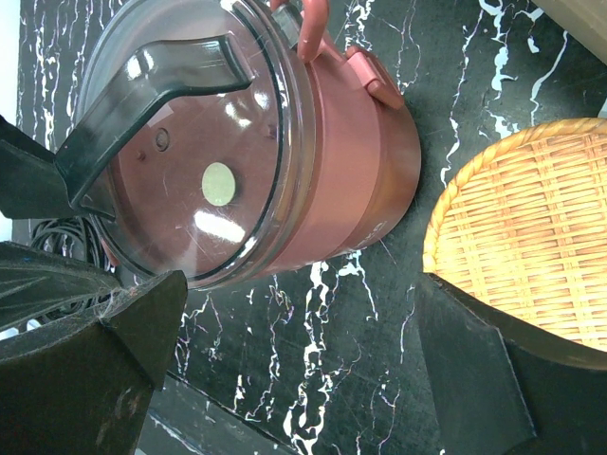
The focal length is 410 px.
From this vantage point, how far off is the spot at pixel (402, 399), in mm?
330 mm.
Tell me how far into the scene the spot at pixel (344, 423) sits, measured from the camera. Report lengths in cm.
36.2 cm.
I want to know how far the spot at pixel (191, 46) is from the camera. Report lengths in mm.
152 mm.
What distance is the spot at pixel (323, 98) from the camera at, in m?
0.177 m.
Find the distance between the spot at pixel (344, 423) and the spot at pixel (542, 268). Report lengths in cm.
21.5 cm.
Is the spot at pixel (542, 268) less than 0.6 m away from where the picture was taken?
Yes.
